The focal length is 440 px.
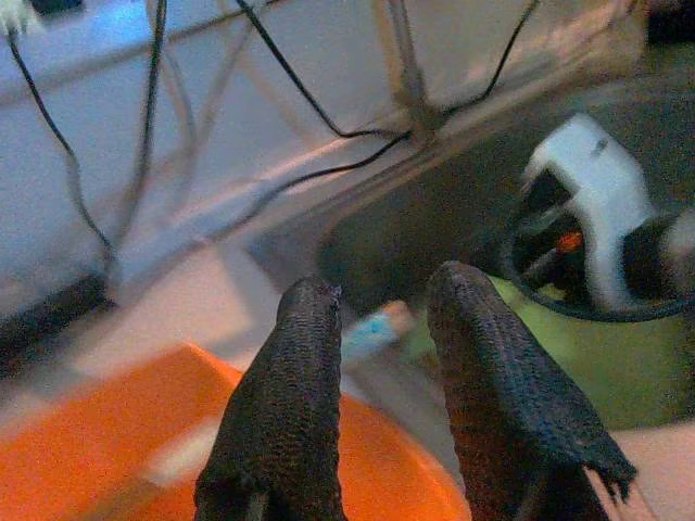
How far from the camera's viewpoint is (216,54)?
1.371ft

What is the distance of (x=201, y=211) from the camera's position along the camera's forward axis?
480 millimetres

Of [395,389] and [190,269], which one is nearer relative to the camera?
[395,389]

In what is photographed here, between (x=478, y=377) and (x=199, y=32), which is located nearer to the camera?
(x=478, y=377)

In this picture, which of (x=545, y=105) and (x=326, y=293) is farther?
(x=545, y=105)

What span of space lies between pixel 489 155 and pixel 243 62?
0.30 metres

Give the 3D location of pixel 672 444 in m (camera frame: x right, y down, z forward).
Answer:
(0.135, 0.075, 0.183)

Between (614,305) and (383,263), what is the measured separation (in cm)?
25.4

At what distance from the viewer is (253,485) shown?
5.4cm

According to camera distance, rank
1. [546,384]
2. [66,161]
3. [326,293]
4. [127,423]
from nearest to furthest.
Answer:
[546,384]
[326,293]
[127,423]
[66,161]

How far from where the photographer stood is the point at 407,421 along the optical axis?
0.22 metres

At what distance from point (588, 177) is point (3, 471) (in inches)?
13.18

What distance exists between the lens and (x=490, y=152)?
0.53 meters

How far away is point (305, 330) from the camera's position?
0.254 ft

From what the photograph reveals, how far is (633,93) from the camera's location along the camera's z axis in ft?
1.67

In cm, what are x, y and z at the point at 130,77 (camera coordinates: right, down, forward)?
(-19.9, -17.0, 39.0)

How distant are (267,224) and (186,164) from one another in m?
0.10

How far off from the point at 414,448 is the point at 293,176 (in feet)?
1.25

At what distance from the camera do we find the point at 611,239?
0.25 m

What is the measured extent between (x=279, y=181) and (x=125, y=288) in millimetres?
202

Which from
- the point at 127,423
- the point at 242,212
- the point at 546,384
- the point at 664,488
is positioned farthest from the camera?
the point at 242,212

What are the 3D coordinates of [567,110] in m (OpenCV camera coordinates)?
(0.269, -0.194, 0.537)

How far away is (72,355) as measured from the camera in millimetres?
376
